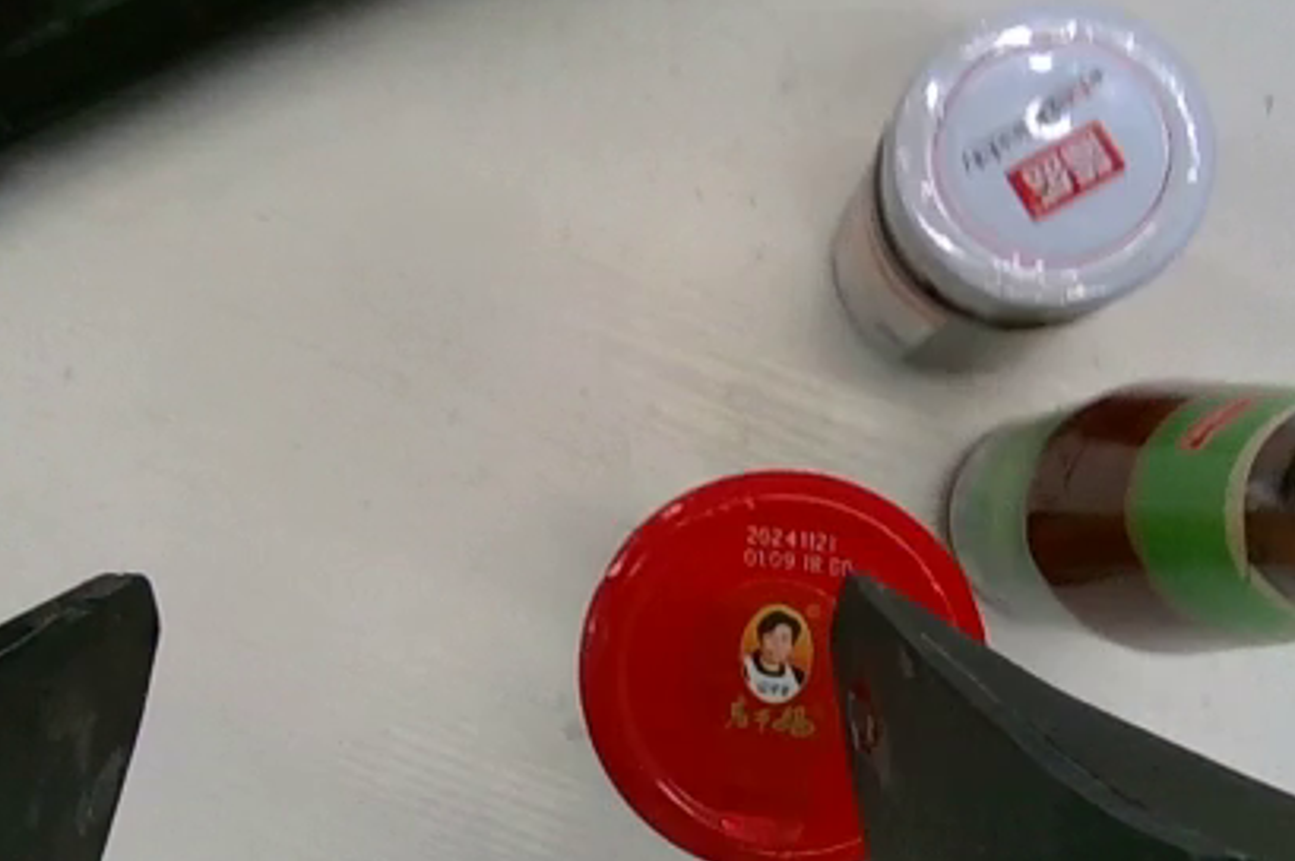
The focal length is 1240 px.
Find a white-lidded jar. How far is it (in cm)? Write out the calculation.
Position in the image: (1043, 166)
Edge pixels: (989, 19), (1047, 324)
Span in the image = √((1047 - 989)² + (324 - 19)²) = 310 px
Actual span ≈ 6.1 cm
Depth = focal length · actual span / span in the image = 1240 · 6.1 / 310 = 24.4 cm
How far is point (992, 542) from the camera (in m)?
0.269
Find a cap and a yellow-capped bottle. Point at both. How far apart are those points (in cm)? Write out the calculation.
Cap: at (707, 685), depth ≈ 20.0 cm
Yellow-capped bottle: at (1169, 514), depth ≈ 19.0 cm
Gap in the image plane ≈ 7.5 cm
Depth gap = 20.0 - 19.0 = 1.0 cm
Total distance = √(gap in the image plane² + depth gap²) = √(7.5² + 1.0²) = 7.6 cm
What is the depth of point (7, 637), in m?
0.119
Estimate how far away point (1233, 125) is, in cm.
32.5
